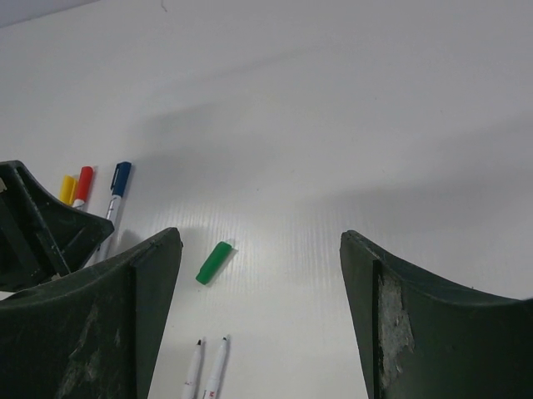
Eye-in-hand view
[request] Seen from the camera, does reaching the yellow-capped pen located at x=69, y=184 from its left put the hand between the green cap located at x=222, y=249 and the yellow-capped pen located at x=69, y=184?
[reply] no
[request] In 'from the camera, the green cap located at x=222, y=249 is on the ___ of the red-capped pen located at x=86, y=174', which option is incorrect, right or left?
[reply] left
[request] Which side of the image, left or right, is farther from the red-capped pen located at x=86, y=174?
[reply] right
